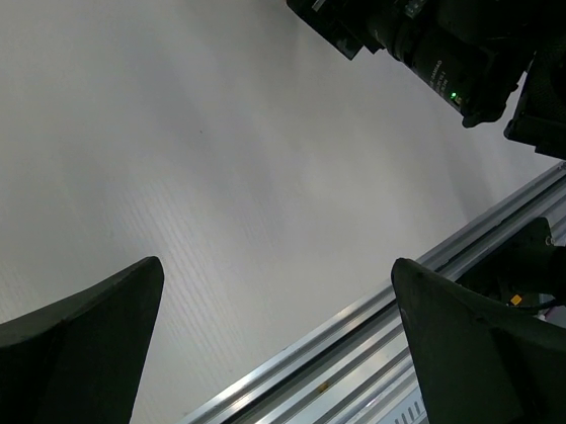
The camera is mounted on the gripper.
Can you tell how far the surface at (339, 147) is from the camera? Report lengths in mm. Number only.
408

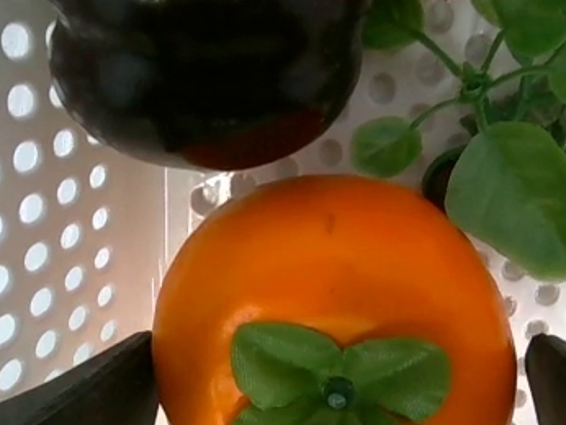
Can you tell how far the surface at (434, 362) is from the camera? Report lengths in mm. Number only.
110

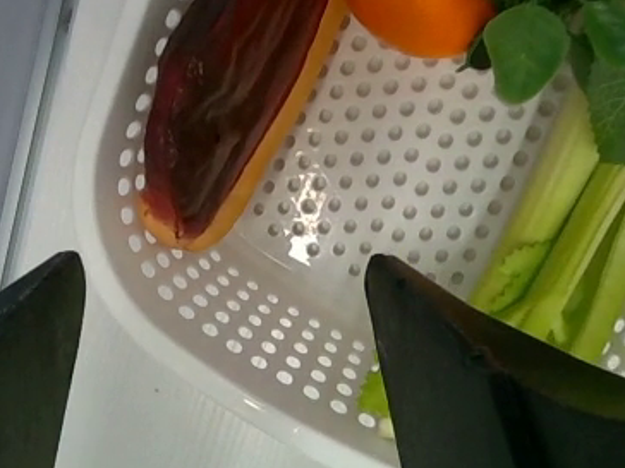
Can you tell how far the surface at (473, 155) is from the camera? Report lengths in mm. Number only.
300

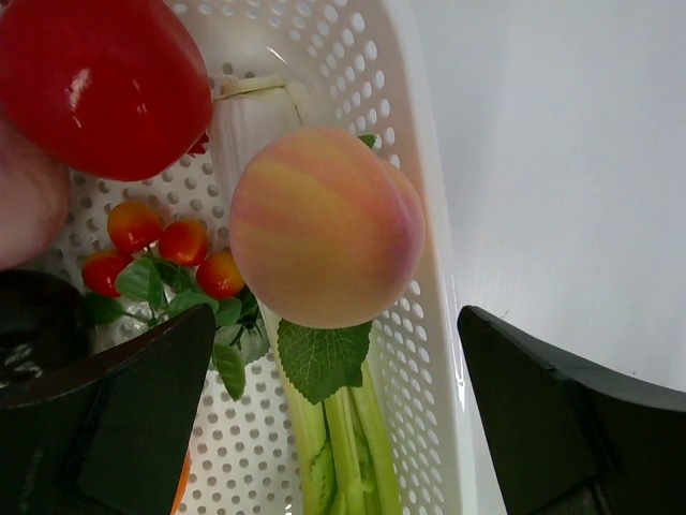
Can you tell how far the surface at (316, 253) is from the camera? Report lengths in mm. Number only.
130

